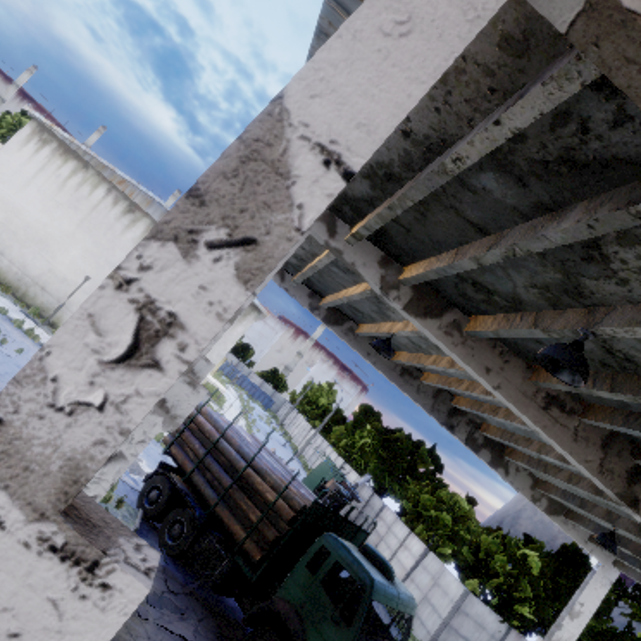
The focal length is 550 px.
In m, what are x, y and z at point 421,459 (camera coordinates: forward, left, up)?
(52.92, -9.48, -12.92)

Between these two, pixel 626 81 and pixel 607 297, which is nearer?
pixel 626 81

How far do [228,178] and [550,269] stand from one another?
4530mm

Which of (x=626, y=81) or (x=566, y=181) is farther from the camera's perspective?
(x=566, y=181)

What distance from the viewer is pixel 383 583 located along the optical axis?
1290 centimetres

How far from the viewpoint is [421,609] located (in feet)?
99.5

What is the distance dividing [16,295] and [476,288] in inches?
1119

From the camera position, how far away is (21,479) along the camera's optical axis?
5.63 ft

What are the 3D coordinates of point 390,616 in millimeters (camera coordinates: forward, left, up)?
(30108, -3671, -15538)

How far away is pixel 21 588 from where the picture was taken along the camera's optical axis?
5.61ft

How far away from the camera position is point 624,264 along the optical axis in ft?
15.2

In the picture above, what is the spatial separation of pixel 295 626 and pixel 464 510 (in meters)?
27.7

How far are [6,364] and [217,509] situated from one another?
32.3 feet

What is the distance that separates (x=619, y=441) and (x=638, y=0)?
26.5ft

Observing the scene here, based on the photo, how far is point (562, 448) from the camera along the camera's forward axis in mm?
8574

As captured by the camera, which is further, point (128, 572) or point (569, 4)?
point (569, 4)

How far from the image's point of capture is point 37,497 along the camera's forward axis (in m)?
1.72

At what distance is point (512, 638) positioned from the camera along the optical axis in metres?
28.7

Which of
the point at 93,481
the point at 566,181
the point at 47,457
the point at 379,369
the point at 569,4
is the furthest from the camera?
the point at 379,369

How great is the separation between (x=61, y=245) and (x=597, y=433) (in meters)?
28.4

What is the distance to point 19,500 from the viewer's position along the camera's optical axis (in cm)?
171

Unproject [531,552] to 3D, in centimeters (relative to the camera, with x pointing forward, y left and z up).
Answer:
(3012, -1120, -1221)

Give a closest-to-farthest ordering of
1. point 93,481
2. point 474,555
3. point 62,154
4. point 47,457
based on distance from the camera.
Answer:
point 47,457
point 93,481
point 62,154
point 474,555
